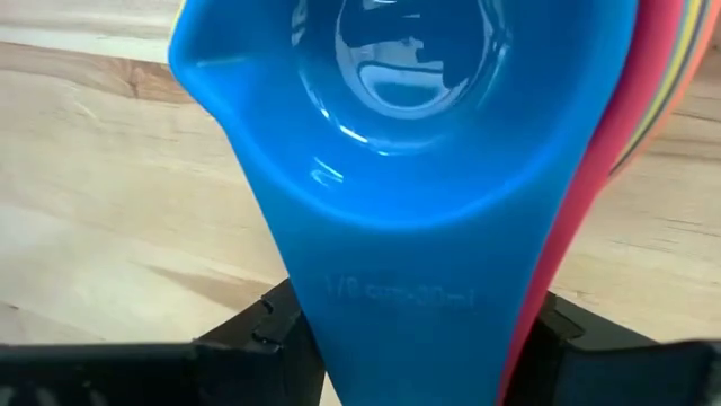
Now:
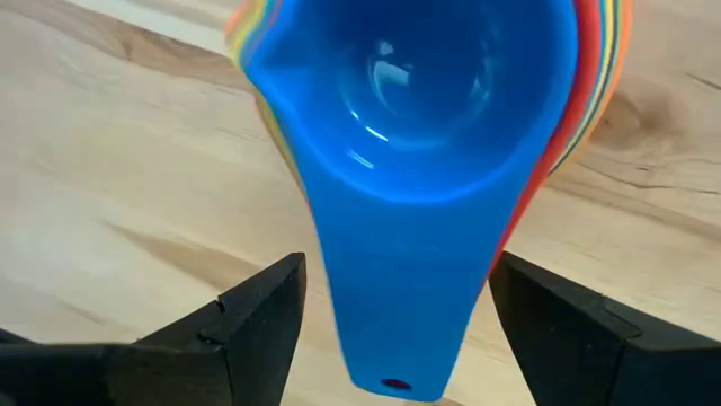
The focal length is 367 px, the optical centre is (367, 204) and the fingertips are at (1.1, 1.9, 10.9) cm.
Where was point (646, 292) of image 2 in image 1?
out of view
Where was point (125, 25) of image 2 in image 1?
[125, 61]
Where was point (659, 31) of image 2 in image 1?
out of view
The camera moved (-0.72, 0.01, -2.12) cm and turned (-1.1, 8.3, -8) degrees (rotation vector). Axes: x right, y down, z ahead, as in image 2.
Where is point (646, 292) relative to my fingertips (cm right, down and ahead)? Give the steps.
In image 1: out of view, so can't triangulate
Estimated depth ≈ 15.0 cm
Right of the camera = (x - centre x) * depth / focal length = (646 - 367) * 15.0 / 367 = 11.4 cm
Down from the camera = (y - centre y) * depth / focal length = (292 - 204) * 15.0 / 367 = 3.6 cm
Offset = (right, down, depth) - fingertips = (11.4, 3.6, 15.0) - (1.1, 1.9, 10.9) = (10.3, 1.7, 4.1) cm
Between the fingers? no
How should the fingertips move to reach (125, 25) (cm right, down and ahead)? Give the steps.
In image 1: (125, 61)
Lens distortion: small
Without the rotation = (125, 61) rotated by (1.1, -8.3, 8) degrees = (64, -4)
Shift in x = 64 - 125 = -61 px
Pixels from centre = 64 - 367 = -303 px
Depth = (focal length * move right - pixels from centre * move ahead) / shift = (367 * (-0.72) - (-303) * (-2.12)) / (-61) = (-264.24 - 642.36) / (-61) = -906.6 / (-61) = 14.9 cm
Right of the camera ≈ -10.0 cm
Down from the camera ≈ -7.4 cm
Offset = (right, down, depth) - fingertips = (-10.0, -7.4, 14.9) - (1.1, 1.9, 10.9) = (-11.1, -9.3, 4.0) cm
Between the fingers? no
